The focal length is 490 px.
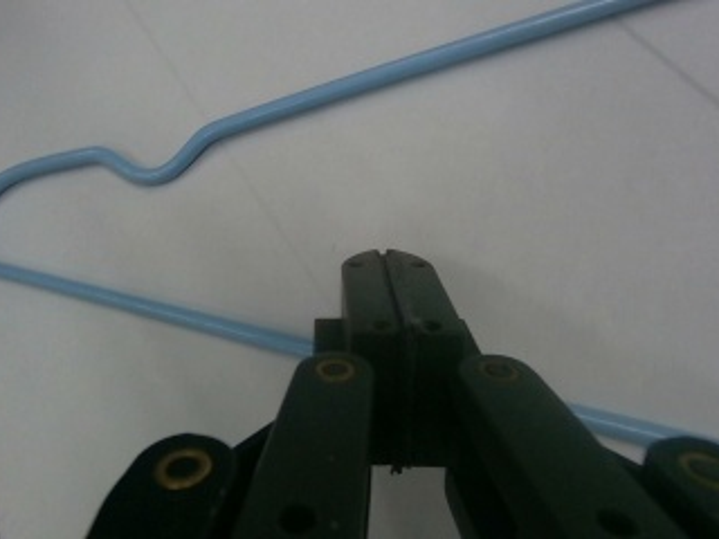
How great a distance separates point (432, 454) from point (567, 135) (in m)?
0.077

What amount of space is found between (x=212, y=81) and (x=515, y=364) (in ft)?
0.376

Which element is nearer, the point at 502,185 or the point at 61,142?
the point at 502,185

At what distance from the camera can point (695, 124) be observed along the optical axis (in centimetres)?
10.5

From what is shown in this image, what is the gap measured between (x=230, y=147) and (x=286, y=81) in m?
0.023

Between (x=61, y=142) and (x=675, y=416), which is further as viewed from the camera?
(x=61, y=142)

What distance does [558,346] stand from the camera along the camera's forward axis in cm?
10.3

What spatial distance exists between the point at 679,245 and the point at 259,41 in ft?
0.381

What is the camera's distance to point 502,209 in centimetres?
11.2

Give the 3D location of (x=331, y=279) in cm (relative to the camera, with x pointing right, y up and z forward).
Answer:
(-0.7, -0.2, 11.8)

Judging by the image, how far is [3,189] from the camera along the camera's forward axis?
14.9 centimetres

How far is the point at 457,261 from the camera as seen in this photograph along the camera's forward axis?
0.112 metres

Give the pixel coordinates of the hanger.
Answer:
(88, 293)

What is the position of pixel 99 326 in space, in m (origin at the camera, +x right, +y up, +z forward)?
(-0.071, -0.016, 0.131)

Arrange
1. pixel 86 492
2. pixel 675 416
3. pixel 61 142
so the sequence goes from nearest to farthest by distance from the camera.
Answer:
pixel 675 416 < pixel 86 492 < pixel 61 142

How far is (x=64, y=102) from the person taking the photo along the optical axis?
5.91 inches

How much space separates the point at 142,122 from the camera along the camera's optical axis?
0.141 meters

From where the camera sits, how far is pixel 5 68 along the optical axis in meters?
0.159
